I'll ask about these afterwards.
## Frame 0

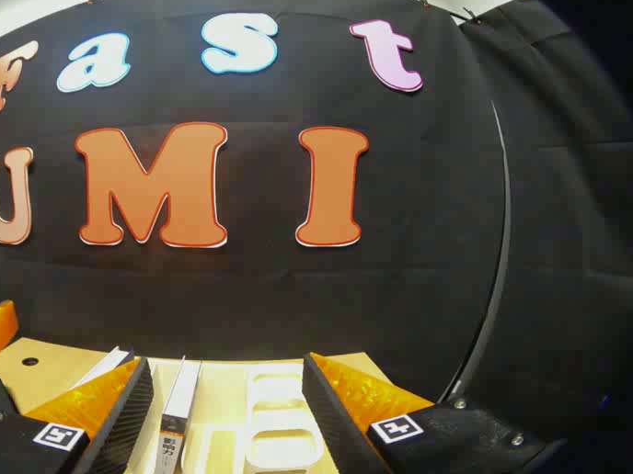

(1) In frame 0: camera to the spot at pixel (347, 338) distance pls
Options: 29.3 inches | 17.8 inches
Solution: 29.3 inches
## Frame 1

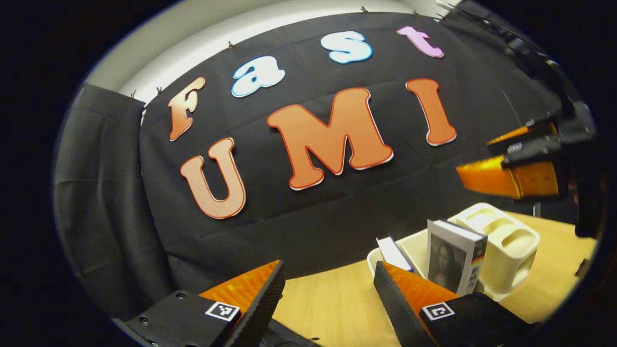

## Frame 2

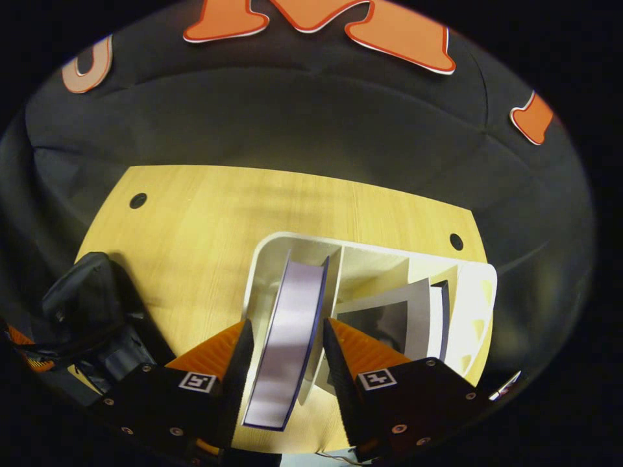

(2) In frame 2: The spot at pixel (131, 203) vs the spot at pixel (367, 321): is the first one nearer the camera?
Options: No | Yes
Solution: No
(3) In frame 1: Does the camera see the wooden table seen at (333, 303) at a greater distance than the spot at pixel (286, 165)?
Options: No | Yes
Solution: No
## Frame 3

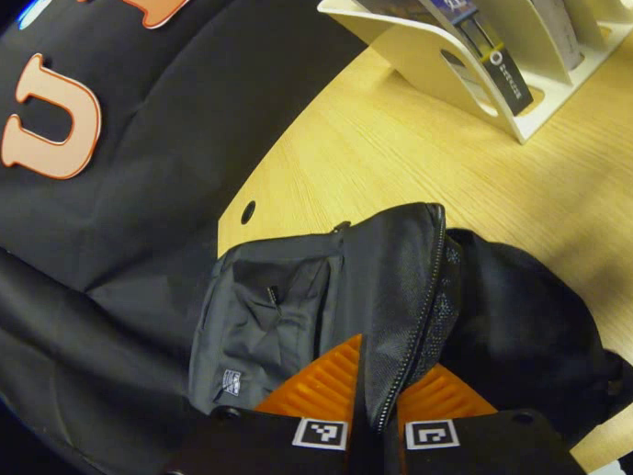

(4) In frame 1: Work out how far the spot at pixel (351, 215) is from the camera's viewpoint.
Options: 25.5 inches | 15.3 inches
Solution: 25.5 inches
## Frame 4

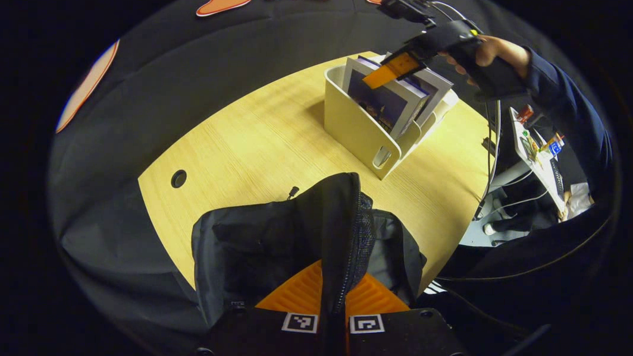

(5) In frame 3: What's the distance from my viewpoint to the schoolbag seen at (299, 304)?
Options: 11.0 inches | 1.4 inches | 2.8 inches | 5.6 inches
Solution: 11.0 inches
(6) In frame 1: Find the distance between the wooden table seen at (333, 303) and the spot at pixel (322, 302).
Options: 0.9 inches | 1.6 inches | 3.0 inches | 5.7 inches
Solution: 1.6 inches
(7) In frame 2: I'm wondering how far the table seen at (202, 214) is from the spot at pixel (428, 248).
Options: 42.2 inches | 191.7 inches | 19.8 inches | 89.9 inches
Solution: 19.8 inches
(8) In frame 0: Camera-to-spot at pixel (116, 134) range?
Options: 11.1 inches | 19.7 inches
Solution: 19.7 inches
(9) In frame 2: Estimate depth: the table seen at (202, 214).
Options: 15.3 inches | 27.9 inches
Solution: 15.3 inches
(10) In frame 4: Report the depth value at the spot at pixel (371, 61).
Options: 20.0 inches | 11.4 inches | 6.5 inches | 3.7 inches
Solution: 11.4 inches
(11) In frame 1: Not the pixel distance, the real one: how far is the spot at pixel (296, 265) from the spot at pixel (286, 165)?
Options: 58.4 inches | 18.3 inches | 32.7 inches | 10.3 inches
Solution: 18.3 inches
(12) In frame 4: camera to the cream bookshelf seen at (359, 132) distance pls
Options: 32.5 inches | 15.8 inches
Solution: 15.8 inches
